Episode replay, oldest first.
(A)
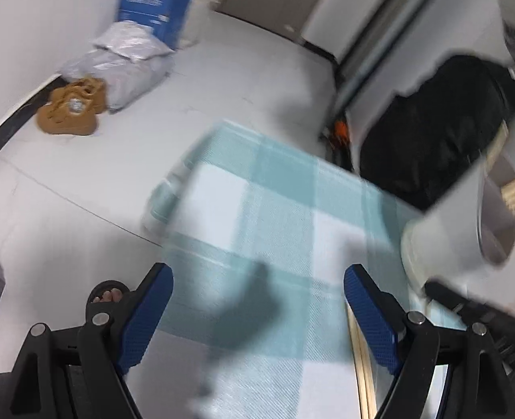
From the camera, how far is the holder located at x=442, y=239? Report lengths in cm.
Somewhere near 21 cm.

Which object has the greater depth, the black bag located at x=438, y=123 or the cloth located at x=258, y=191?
That's the black bag.

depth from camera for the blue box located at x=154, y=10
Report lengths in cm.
Around 73 cm.

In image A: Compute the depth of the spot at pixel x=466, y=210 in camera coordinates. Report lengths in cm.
It's 18 cm away.

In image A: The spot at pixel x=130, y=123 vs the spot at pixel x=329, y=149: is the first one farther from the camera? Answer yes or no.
no

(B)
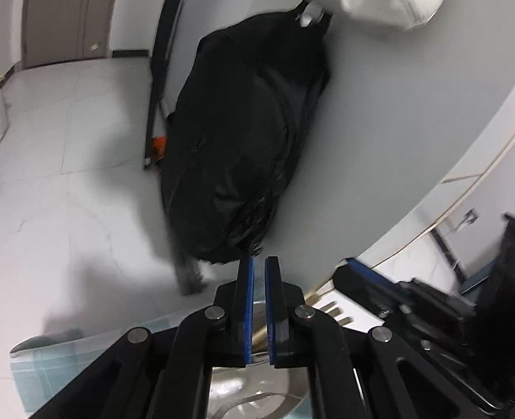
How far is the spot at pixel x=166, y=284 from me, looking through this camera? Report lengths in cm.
Roughly 72 cm from the viewpoint.

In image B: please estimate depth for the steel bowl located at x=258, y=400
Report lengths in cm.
17 cm.

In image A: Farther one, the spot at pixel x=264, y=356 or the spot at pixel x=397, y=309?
It's the spot at pixel x=264, y=356.

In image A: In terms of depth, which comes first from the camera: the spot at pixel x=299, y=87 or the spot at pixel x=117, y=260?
The spot at pixel x=117, y=260, I think.

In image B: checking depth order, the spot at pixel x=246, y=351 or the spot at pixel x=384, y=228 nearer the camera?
It's the spot at pixel x=246, y=351.

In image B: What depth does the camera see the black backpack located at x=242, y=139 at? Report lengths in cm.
It's roughly 29 cm from the lens.

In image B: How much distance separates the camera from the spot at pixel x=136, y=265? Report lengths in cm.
Estimated at 72 cm.

